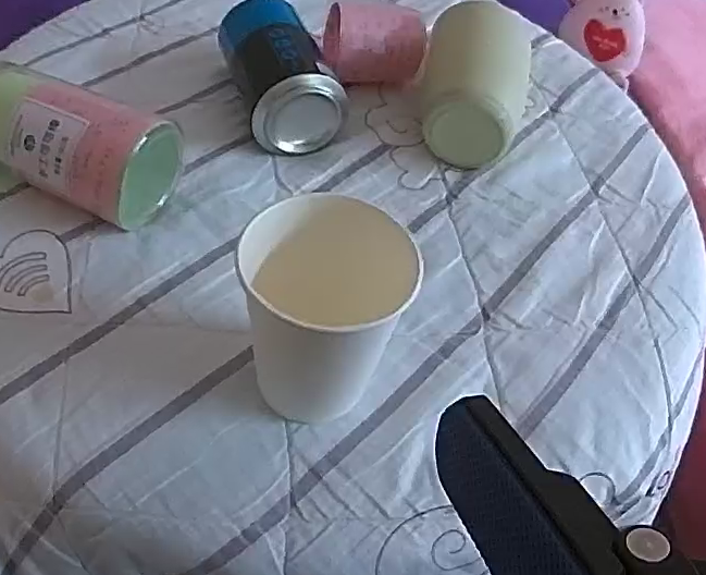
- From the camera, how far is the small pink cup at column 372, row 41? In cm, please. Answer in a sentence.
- The estimated depth of the small pink cup at column 372, row 41 from the camera is 44.4 centimeters.
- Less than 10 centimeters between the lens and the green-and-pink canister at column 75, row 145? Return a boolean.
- false
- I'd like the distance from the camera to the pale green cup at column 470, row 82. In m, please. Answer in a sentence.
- The pale green cup at column 470, row 82 sits 0.396 meters from the camera.
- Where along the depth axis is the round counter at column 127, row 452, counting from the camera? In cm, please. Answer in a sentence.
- The camera sees the round counter at column 127, row 452 at a depth of 28.2 centimeters.
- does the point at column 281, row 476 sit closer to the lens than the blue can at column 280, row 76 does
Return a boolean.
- true
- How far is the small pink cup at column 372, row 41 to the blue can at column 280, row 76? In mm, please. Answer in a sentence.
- The direct distance between the small pink cup at column 372, row 41 and the blue can at column 280, row 76 works out to 93 millimeters.
